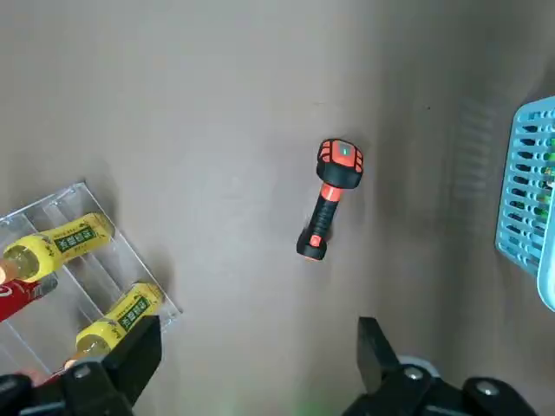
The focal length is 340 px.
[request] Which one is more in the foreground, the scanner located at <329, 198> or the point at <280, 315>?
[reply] the scanner located at <329, 198>
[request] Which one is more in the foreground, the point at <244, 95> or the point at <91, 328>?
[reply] the point at <91, 328>
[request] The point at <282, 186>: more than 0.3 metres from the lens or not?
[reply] yes
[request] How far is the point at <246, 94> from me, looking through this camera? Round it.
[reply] about 0.56 metres
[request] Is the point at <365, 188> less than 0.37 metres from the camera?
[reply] no
